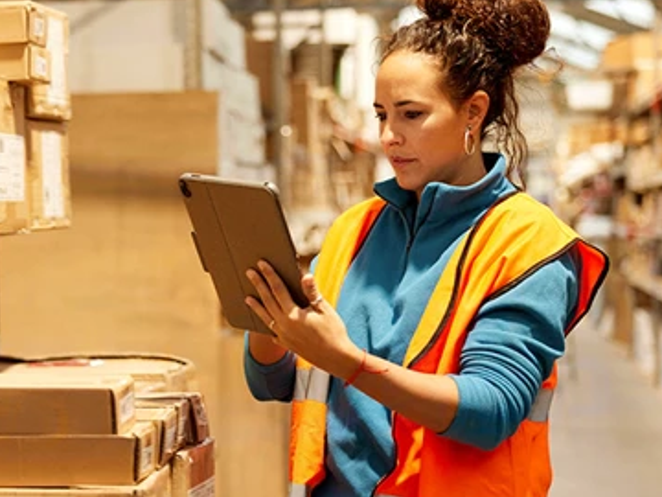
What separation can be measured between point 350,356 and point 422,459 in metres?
0.23

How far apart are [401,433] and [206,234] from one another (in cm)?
42

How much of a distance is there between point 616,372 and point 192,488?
30.4ft

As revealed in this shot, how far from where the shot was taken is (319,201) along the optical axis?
6876 mm

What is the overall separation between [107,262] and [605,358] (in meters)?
8.62

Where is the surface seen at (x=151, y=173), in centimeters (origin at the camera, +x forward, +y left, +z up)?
(377, 55, 23)

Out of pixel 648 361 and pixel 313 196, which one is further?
pixel 648 361

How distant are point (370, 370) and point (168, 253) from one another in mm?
2155

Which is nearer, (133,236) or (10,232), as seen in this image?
(10,232)

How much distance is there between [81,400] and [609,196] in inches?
580

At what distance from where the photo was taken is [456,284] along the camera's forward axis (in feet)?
5.98

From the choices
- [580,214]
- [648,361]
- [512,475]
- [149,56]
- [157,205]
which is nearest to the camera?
[512,475]

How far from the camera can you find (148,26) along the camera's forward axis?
4575 millimetres

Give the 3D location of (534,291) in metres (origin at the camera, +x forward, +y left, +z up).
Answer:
(1.78, -0.29, -0.06)

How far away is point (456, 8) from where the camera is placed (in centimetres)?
195

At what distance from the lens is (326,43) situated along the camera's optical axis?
8.53 m

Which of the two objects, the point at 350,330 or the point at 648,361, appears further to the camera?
the point at 648,361

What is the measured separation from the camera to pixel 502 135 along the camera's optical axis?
6.74 feet

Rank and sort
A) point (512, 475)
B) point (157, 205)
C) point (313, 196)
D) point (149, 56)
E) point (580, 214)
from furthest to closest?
point (580, 214), point (313, 196), point (149, 56), point (157, 205), point (512, 475)

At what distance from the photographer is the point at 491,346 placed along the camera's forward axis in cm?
174

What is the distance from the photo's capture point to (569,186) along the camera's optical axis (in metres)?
18.0

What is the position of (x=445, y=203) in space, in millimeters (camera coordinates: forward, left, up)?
(1888, -174, 68)

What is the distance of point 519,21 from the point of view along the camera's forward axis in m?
1.95
